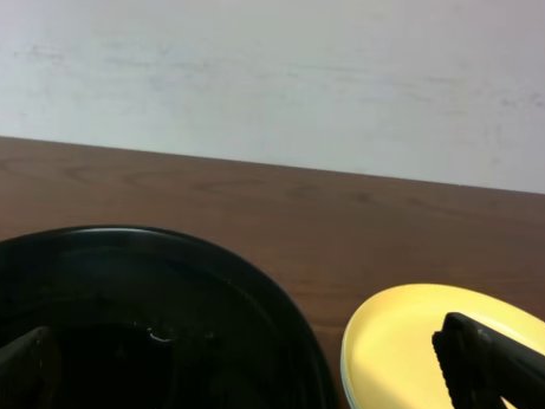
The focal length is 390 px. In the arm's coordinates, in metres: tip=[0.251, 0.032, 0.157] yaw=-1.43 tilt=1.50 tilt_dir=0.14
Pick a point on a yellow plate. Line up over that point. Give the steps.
Yellow plate: at (395, 385)
Where the gripper would land: below the image
Gap right in the image: about 0.119 m
Gap up in the image: about 0.113 m
Image right, in the arm's axes = (cos(yaw), sin(yaw)) = (cos(-1.43), sin(-1.43)) = (0.140, -0.990)
Image up, in the arm's axes = (-sin(yaw), cos(yaw)) = (0.990, 0.140)
Move = gap right * image right + gap up * image up = 0.119 * (0.140, -0.990) + 0.113 * (0.990, 0.140) = (0.129, -0.102) m
Target = tip + move = (0.251, 0.032) + (0.129, -0.102) = (0.380, -0.070) m
Length of the move = sqrt(0.129^2 + (-0.102)^2) = 0.164 m
Lined up already (within 0.02 m)? 0.164 >= 0.02, so no
